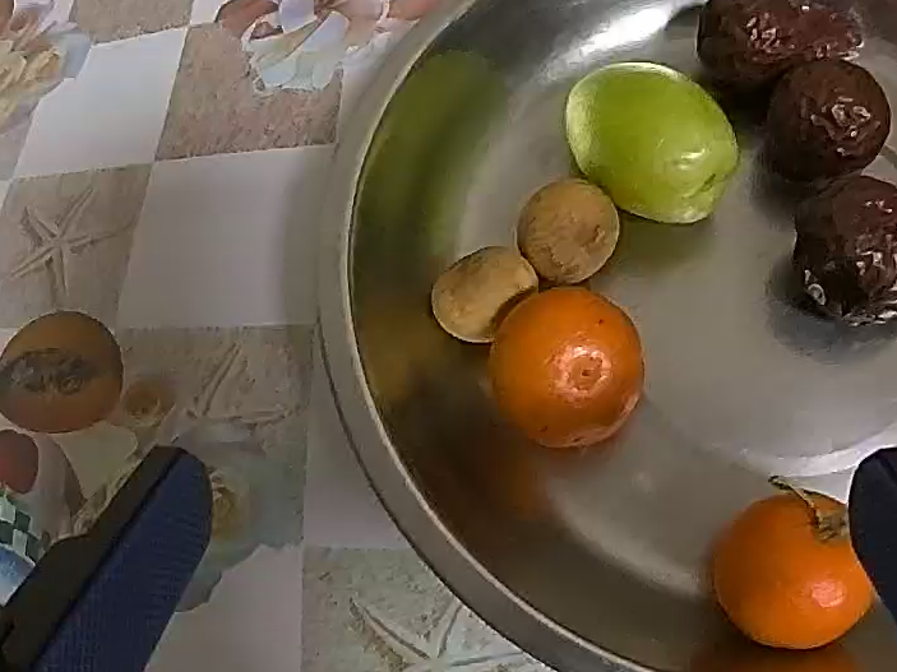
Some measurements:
1. How much distance lies between the green fruit at x=644, y=131 and the small orange at x=567, y=350, point to point (cm)? No need to be exact.
approximately 6 cm
2. How wide does the small orange at x=567, y=350 measure (cm)? No need to be exact.
approximately 3 cm
3. How wide should I open the fingers to get around the green fruit at x=644, y=131 (cm)? No need to be exact.
approximately 5 cm
